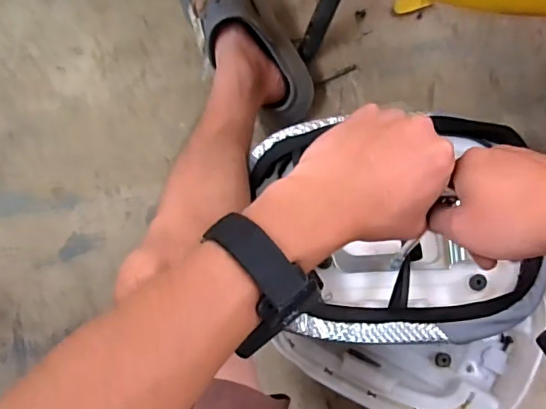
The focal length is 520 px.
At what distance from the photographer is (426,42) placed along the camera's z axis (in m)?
0.813

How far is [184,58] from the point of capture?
861mm

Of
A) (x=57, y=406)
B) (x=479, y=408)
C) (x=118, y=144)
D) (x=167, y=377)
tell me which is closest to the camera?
(x=57, y=406)

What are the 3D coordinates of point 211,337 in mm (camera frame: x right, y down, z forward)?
(-32, 70, 269)

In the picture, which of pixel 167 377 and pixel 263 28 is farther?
pixel 263 28

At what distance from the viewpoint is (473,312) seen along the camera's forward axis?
0.553 meters

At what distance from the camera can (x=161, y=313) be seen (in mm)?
263

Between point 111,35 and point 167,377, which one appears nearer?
point 167,377

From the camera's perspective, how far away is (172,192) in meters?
0.580

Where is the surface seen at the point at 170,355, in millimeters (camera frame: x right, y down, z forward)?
(-51, 76, 256)

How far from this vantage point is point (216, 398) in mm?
441

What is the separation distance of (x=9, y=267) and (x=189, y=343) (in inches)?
25.36

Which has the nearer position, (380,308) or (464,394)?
(380,308)

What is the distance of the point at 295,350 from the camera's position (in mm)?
693

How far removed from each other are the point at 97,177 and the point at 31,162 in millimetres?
111

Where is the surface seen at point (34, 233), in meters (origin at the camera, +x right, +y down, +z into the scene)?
(-0.357, 0.048, 0.816)

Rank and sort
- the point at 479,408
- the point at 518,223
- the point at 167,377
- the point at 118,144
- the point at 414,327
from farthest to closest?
the point at 118,144 → the point at 479,408 → the point at 414,327 → the point at 518,223 → the point at 167,377

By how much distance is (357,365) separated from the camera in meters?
0.671

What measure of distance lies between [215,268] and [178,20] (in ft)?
2.273

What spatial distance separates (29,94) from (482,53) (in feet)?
2.337

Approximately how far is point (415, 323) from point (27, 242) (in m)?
0.590

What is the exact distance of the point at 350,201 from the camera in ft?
1.016

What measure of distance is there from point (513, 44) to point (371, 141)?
0.601 metres
